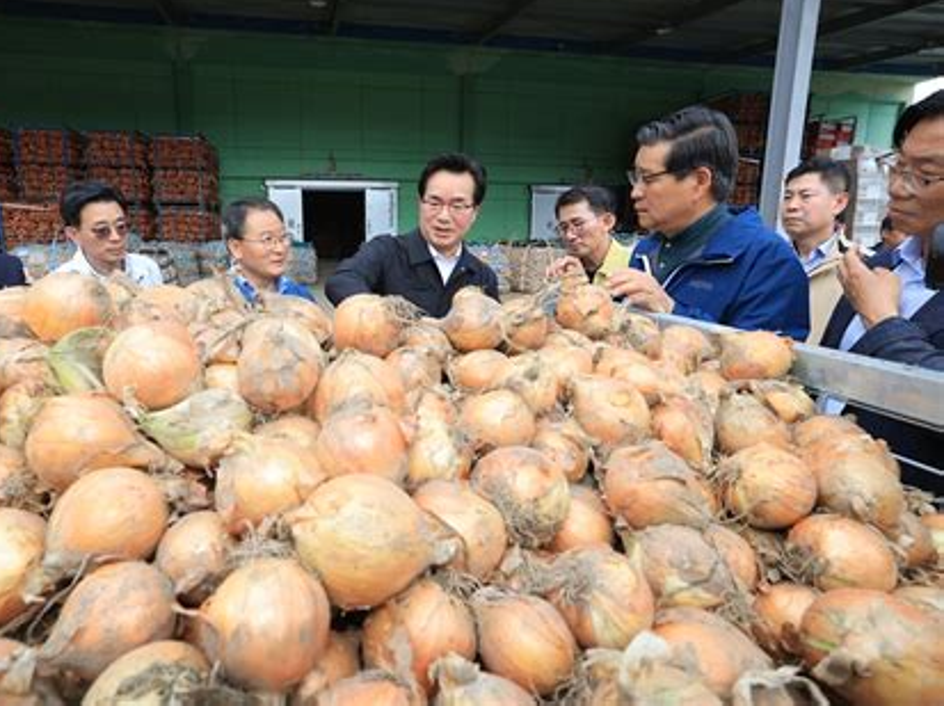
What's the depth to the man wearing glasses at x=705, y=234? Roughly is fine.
about 218 cm
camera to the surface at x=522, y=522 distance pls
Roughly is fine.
about 114 cm
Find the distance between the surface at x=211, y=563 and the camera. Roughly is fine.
about 102 cm
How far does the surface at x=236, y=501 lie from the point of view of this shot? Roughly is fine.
about 106 cm
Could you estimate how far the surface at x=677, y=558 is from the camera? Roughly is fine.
about 110 cm
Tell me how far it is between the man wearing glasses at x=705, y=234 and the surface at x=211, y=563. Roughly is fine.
about 179 cm
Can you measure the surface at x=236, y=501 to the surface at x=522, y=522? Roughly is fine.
about 45 cm
